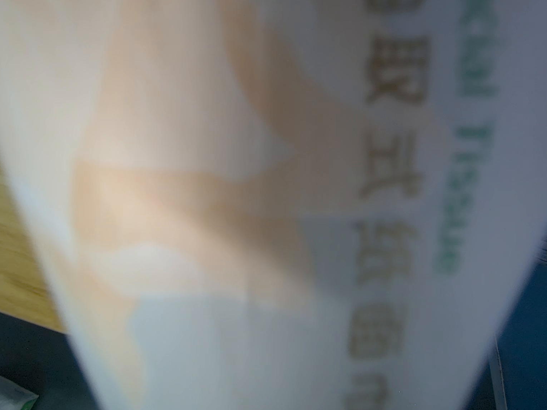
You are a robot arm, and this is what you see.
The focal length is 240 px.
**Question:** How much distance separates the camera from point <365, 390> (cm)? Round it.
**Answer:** 10 centimeters.

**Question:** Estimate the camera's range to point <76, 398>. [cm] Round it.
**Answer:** 35 centimeters.

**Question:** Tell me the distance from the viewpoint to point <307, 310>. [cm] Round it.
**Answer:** 7 centimeters.

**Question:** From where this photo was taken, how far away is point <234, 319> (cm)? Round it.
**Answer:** 7 centimeters.

